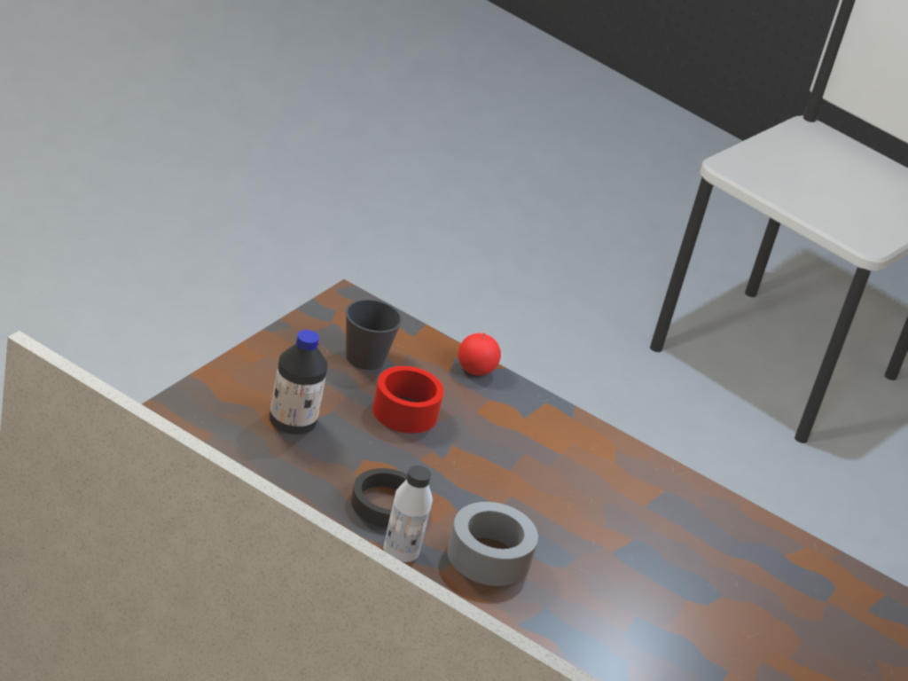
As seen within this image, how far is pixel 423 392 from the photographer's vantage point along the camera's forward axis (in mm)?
2850

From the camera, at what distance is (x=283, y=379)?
106.28 inches

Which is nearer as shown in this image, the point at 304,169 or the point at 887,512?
the point at 887,512

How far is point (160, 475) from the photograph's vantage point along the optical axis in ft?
7.689

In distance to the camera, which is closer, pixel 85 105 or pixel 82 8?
pixel 85 105

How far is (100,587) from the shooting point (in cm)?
249.5

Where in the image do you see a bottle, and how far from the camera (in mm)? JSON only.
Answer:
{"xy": [299, 386], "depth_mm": 2694}

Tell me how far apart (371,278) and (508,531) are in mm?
1682

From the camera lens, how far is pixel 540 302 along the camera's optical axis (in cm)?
429.2

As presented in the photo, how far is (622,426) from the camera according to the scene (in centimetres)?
397.3

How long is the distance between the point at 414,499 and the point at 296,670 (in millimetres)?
288

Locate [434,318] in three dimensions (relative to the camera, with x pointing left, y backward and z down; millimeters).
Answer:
(42, -4160, -46)

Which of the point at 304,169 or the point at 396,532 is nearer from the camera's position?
the point at 396,532

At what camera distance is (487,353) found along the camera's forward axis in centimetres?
290.8

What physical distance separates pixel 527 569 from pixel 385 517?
0.200 meters

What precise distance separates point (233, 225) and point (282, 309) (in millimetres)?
323

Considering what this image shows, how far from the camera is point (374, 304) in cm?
291.6

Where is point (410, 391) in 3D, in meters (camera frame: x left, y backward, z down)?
(0.064, -2.858, 0.074)
